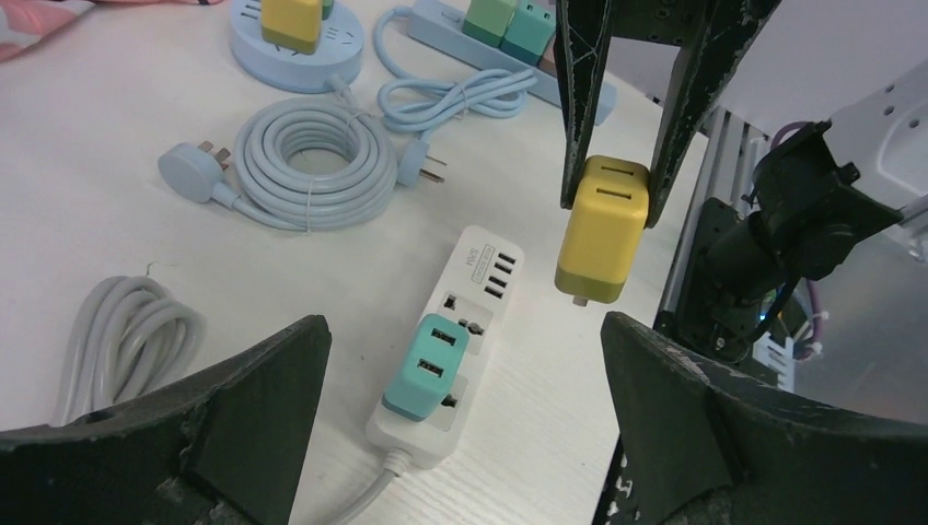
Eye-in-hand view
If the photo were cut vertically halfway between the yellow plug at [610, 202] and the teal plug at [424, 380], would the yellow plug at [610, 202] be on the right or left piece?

right

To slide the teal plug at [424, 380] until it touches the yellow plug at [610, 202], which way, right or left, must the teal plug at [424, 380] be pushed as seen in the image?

right

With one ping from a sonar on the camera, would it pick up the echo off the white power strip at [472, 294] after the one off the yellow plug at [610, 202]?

yes

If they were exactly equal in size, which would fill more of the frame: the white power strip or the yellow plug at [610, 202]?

the yellow plug

